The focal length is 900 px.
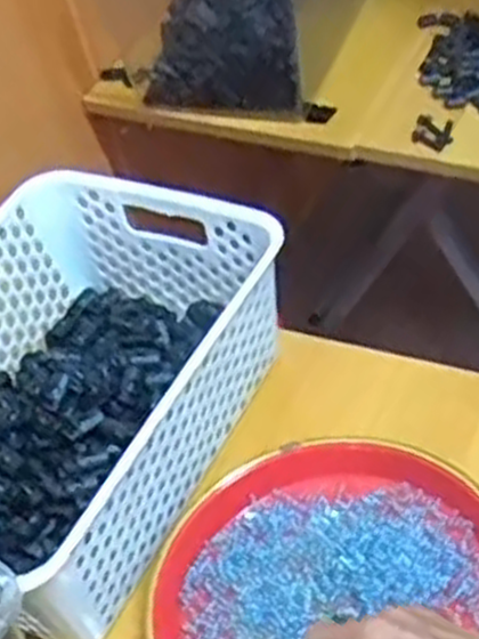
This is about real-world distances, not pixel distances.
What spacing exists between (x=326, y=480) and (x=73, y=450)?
0.17m

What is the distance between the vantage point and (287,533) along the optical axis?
0.56 metres

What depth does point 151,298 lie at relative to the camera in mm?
737

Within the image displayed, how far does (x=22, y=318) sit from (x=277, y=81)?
0.35m

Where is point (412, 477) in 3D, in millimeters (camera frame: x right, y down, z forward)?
(113, 103, 579)

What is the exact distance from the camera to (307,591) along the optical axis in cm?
53.3

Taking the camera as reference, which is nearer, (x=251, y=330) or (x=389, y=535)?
(x=389, y=535)

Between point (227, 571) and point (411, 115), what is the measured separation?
52.6 centimetres

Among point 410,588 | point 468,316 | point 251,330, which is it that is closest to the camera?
point 410,588

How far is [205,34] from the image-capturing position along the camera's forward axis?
0.94 m

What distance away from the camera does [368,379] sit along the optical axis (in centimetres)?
68.5

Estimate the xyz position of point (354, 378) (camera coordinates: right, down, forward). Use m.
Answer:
(0.088, 0.045, 0.689)

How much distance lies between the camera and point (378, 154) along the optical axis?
861 mm

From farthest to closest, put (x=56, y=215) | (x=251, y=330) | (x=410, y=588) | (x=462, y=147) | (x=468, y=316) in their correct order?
(x=468, y=316), (x=462, y=147), (x=56, y=215), (x=251, y=330), (x=410, y=588)

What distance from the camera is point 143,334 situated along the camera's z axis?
2.280 ft

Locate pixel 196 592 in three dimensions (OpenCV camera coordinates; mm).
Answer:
(-27, 170, 554)

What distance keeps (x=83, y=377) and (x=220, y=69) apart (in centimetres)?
39.5

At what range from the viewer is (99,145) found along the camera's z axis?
3.381 feet

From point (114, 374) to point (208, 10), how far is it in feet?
1.49

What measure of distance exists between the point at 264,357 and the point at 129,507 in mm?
170

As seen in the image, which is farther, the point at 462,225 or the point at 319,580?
the point at 462,225

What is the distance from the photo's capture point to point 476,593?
516 mm

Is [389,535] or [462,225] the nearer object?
[389,535]
